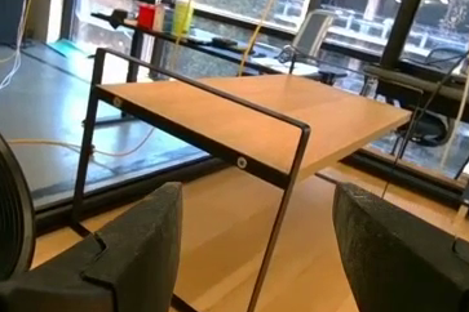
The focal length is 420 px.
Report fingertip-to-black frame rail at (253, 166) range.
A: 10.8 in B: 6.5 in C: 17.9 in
B
